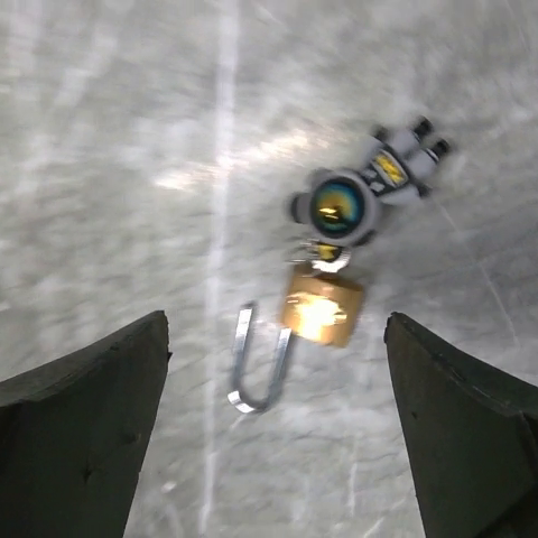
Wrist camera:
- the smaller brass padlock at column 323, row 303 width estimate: 29 millimeters
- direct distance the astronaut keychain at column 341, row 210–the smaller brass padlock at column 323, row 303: 39 millimeters
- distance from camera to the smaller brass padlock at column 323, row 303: 172 millimeters
